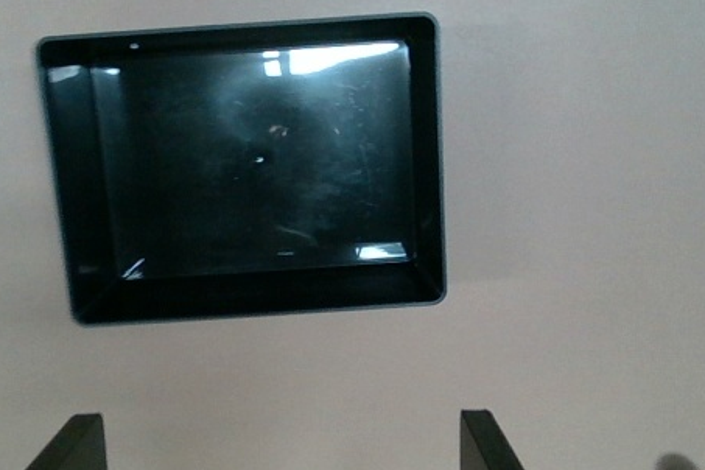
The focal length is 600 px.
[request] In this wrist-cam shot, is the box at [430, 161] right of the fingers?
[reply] Yep
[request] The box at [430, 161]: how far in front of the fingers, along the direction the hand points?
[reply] About 38.0 centimetres
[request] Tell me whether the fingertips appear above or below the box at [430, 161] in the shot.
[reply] Below
